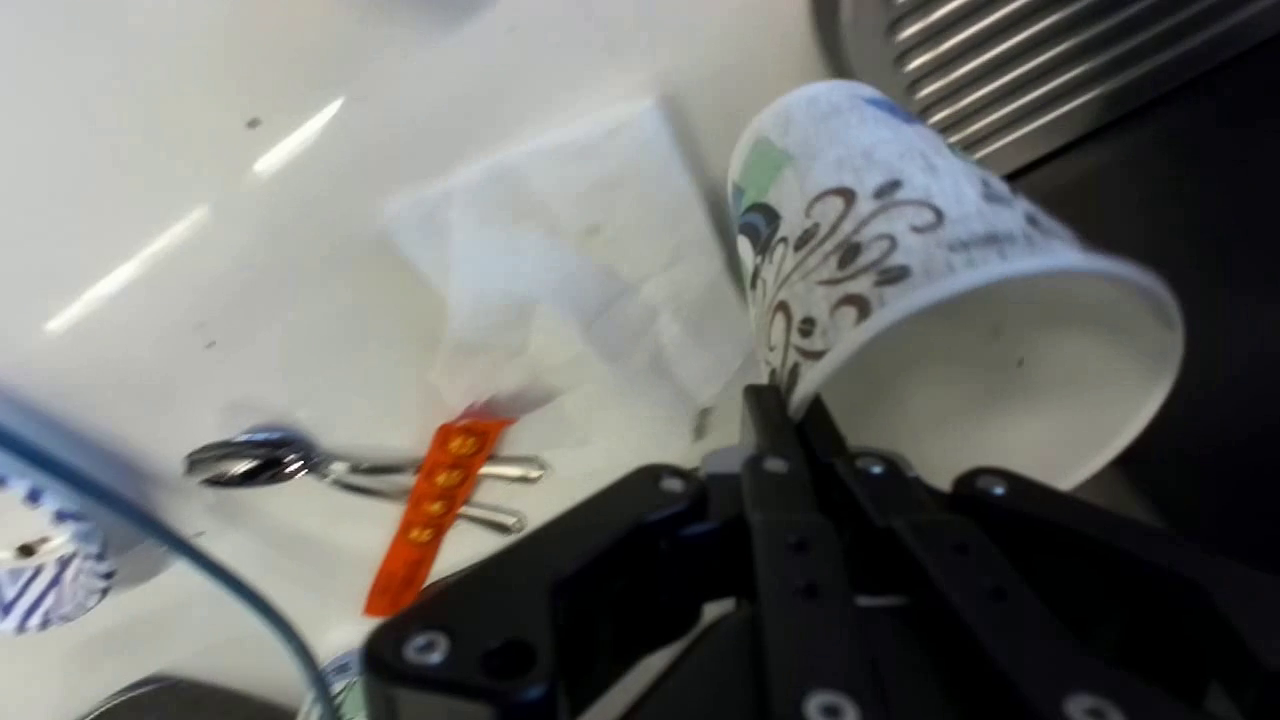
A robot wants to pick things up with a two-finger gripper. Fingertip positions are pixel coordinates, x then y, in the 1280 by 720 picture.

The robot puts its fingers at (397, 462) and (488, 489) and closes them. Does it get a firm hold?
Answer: Yes

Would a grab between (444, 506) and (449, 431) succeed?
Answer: No

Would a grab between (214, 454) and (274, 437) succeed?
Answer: No

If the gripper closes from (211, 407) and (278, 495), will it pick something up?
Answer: Yes

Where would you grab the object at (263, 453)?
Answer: [[280, 489], [284, 427]]

